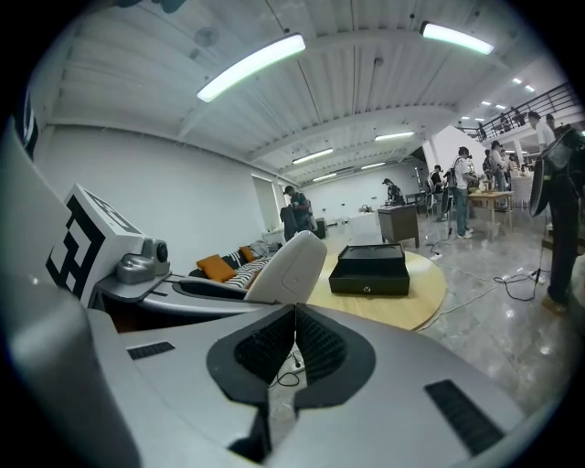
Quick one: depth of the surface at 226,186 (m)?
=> 2.68 meters
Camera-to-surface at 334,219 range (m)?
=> 5.25 meters
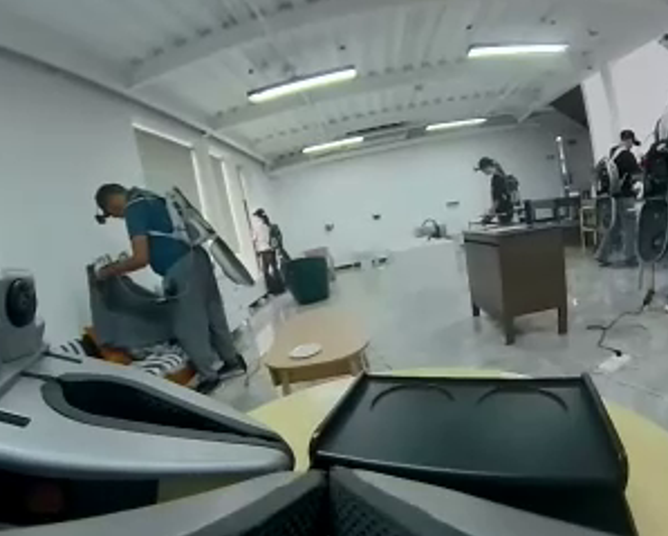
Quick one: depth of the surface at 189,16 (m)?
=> 2.34 meters
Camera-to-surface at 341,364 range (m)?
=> 1.40 meters
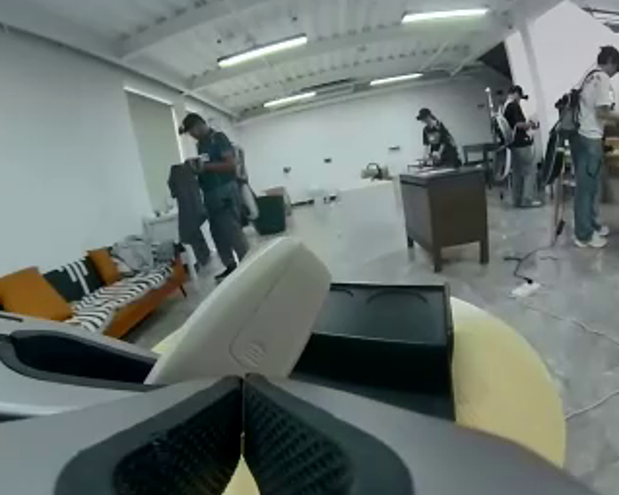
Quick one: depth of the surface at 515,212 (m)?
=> 3.45 meters
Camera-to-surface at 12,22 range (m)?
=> 1.16 meters
